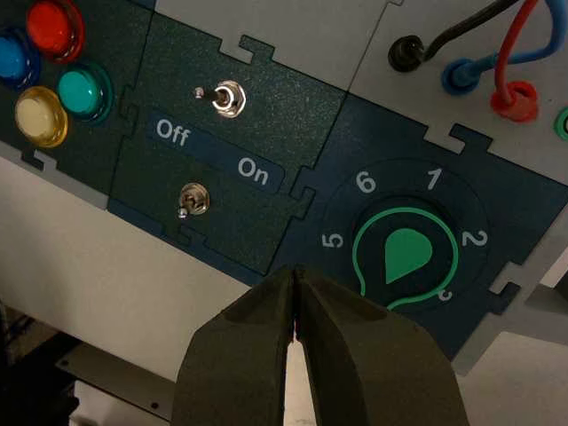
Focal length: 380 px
Guess how far the bottom switch near (193, 199) is from the lens. Approximately 19.4cm.
Depth reading at the point at (163, 27)? Approximately 17.8cm.
Estimate the camera's range to the point at (525, 254). Approximately 16.6cm.
Depth reading at the point at (86, 220)? Approximately 32.8cm.
Can you tell how far the point at (3, 139) is from the camera? Approximately 22.0cm.
Could you estimate how far the point at (536, 35) is from the camera? Approximately 14.4cm.
